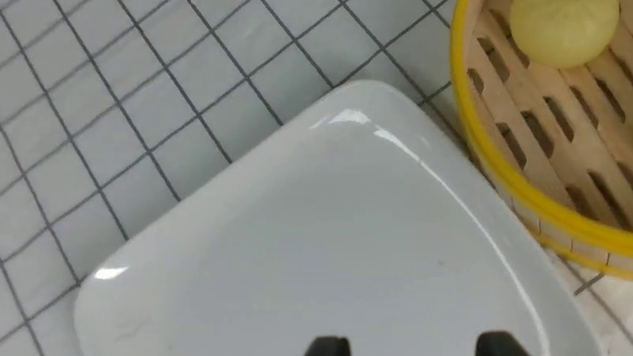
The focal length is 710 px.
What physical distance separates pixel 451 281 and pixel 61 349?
0.805ft

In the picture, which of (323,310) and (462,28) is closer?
(462,28)

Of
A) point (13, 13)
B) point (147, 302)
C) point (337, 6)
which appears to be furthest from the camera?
point (13, 13)

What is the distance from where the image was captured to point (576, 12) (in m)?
0.362

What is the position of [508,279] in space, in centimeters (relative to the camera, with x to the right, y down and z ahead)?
(10.2, 5.4, 37.1)

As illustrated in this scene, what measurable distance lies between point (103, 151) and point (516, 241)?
28.7cm

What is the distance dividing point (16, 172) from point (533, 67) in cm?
35.6

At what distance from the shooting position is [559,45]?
0.368 metres

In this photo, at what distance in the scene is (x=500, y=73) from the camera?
1.317 ft

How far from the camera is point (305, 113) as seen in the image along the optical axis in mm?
436

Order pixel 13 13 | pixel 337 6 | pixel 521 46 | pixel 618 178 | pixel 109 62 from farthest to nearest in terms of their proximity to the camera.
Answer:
pixel 13 13 > pixel 109 62 > pixel 337 6 > pixel 521 46 > pixel 618 178

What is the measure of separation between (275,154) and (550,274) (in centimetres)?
18.2

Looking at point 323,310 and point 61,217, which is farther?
point 61,217

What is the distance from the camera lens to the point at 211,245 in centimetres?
44.1

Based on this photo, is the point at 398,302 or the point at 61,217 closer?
the point at 398,302

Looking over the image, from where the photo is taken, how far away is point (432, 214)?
15.73 inches

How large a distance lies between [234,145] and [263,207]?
0.176 ft

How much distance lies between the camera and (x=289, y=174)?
1.449ft

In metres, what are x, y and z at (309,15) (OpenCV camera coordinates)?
(-0.005, -0.109, 0.489)

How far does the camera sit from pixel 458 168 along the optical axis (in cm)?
39.0

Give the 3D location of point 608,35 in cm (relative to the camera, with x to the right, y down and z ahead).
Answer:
(15.2, -7.5, 36.7)

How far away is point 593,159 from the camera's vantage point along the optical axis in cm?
36.2

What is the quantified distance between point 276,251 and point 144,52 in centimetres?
19.1
